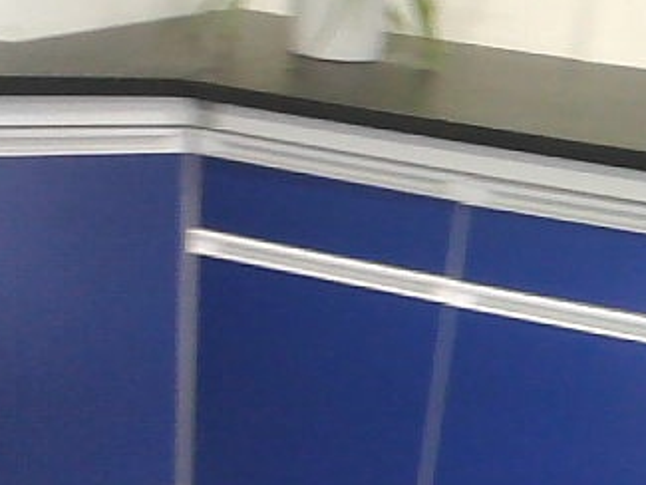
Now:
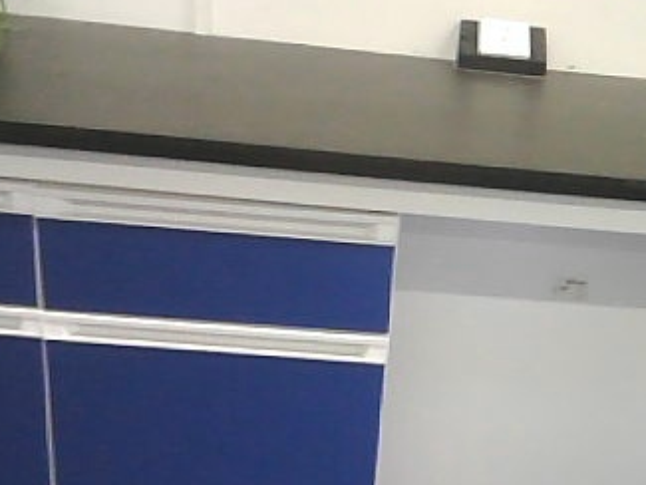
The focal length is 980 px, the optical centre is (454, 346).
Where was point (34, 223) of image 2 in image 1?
[458, 208]
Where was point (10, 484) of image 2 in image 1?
[403, 422]
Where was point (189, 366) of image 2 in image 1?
[564, 342]
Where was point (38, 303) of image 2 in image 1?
[452, 274]
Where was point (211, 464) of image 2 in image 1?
[568, 430]
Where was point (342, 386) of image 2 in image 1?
out of view
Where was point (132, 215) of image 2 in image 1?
[539, 208]
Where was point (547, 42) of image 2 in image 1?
out of view
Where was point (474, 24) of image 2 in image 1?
out of view
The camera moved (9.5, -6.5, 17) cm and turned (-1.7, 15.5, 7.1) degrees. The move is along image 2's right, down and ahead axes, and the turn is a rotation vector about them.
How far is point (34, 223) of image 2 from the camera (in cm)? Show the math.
Match in image 1: (458, 208)
Lens distortion: small
Without the rotation = (458, 208) rotated by (1.7, -15.5, -7.1) degrees = (166, 190)
Disparity in x = 166 - 34 = 132 px
Pixels from centre = 166 - 454 = -288 px
Depth = (focal length * move right - pixels from centre * move ahead) / disparity = (980 * 9.5 - (-288) * 17) / 132 = (9310 - (-4896)) / 132 = 14206 / 132 = 107.6 cm
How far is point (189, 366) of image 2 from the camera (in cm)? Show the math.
Match in image 1: (564, 342)
Lens distortion: small
Without the rotation = (564, 342) rotated by (1.7, -15.5, -7.1) degrees = (295, 316)
Disparity in x = 295 - 189 = 106 px
Pixels from centre = 295 - 454 = -159 px
Depth = (focal length * move right - pixels from centre * move ahead) / disparity = (980 * 9.5 - (-159) * 17) / 106 = (9310 - (-2703)) / 106 = 12013 / 106 = 113.3 cm
